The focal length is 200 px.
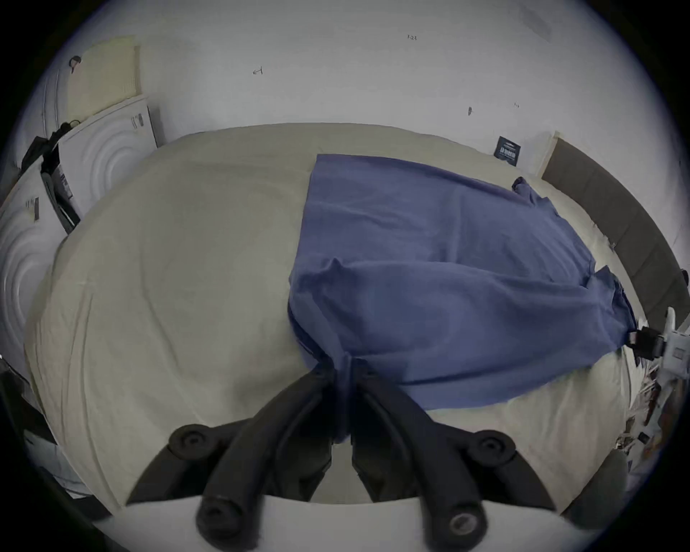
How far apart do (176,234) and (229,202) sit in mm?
81

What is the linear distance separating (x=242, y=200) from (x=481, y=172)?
583mm

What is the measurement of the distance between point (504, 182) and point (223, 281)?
682 millimetres

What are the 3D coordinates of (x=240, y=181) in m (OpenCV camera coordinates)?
(-0.162, -0.148, 0.267)

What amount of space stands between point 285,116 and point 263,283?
93.1cm

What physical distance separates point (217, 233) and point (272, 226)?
6.4cm

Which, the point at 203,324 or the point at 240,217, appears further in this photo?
the point at 240,217

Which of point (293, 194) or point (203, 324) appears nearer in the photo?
point (203, 324)

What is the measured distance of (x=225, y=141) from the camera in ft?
1.550

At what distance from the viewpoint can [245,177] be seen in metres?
0.274

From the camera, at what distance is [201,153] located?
0.401 metres

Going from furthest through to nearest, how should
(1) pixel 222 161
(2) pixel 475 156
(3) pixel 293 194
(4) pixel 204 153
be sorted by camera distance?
(2) pixel 475 156 > (4) pixel 204 153 > (1) pixel 222 161 > (3) pixel 293 194

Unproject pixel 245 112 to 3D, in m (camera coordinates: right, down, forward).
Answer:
(-0.465, -0.771, 0.672)

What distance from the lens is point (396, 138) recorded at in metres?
0.543

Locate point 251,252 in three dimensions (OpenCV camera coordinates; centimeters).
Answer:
(-8.9, -2.3, 17.9)

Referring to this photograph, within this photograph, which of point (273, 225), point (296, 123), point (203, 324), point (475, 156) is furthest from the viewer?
point (296, 123)

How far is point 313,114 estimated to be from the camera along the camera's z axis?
706 millimetres

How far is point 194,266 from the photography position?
164 millimetres

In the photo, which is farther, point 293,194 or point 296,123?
point 296,123

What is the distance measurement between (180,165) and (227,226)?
0.379 metres

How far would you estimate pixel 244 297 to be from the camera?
15.3 centimetres

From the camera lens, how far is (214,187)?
10.07 inches

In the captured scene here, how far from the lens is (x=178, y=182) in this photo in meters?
0.282
